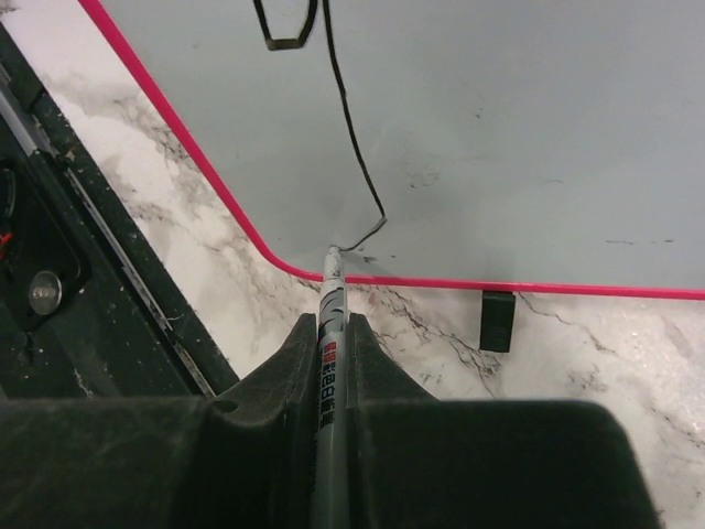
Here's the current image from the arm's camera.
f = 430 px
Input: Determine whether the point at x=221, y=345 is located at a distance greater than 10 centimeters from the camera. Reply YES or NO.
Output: YES
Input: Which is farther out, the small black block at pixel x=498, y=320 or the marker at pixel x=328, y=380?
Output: the small black block
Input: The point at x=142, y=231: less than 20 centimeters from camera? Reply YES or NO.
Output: NO
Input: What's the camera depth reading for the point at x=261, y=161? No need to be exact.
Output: 15 centimeters
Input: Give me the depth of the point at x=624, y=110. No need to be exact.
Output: 11 centimeters
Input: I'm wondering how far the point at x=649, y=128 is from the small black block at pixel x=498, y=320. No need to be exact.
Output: 9 centimeters
